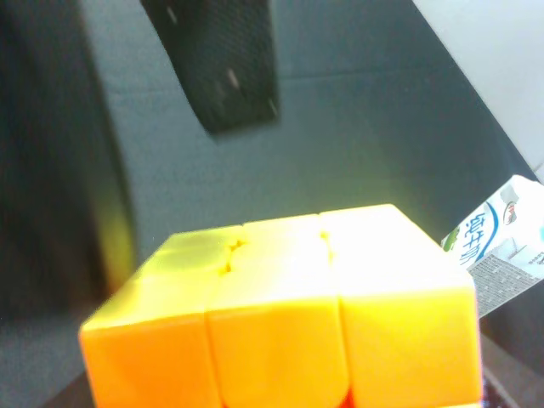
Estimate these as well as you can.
Of the surface at (191, 150) and the surface at (363, 33), the one with the larger depth is the surface at (363, 33).
Seen from the camera, the surface at (521, 215) lies at a depth of 34.3 cm.
The z-distance from the camera to the surface at (218, 188) is 42.4 cm.
Along the camera's viewing axis, the surface at (470, 60) is 58.3 cm out.
The surface at (218, 188) and the surface at (512, 265) are 22.5 cm apart.
The camera's distance to the surface at (278, 158) comes out to 45.7 cm.
